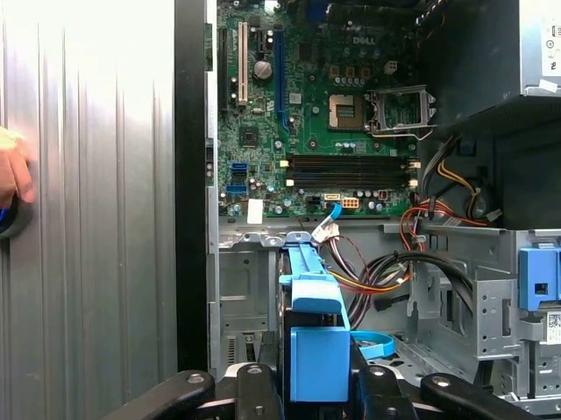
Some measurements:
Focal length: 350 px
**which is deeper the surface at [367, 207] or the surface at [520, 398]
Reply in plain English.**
From the camera's viewpoint, the farther of the surface at [367, 207] and the surface at [520, 398] is the surface at [367, 207].

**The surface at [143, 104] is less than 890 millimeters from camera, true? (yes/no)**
yes

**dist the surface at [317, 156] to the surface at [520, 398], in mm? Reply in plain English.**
In the real scene, the surface at [317, 156] and the surface at [520, 398] are separated by 277 millimeters, point to point.

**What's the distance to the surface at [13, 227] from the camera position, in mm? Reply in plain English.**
Seen from the camera, the surface at [13, 227] lies at a depth of 355 millimeters.

